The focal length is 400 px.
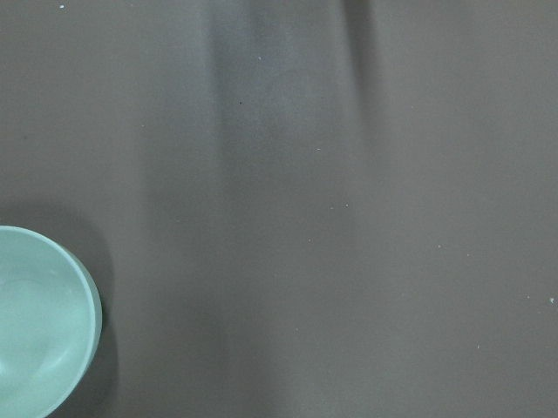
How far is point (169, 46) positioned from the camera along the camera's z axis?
353 mm

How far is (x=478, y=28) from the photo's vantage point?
358 millimetres

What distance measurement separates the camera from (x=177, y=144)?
13.43 inches

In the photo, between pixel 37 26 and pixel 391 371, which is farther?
pixel 37 26

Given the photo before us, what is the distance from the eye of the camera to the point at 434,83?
0.351 m

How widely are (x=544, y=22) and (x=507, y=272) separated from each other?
0.228 m

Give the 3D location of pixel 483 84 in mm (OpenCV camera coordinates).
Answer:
(177, -108, 351)

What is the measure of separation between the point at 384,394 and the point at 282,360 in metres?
0.084

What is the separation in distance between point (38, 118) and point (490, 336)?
0.415 m

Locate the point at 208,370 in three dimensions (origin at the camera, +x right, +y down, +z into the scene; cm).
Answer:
(-5.6, 12.8, 31.7)

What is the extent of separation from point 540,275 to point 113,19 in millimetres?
424

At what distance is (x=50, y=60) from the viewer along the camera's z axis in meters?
0.350

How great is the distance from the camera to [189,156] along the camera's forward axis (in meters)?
0.340

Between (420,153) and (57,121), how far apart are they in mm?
310

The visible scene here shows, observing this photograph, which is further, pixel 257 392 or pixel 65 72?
pixel 65 72

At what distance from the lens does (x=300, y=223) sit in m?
0.333

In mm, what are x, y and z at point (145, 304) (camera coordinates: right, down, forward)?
(-108, 78, 323)

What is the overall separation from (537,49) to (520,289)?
0.697 ft

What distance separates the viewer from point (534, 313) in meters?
0.326

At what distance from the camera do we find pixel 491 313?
0.325 meters

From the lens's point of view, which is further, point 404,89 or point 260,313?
point 404,89
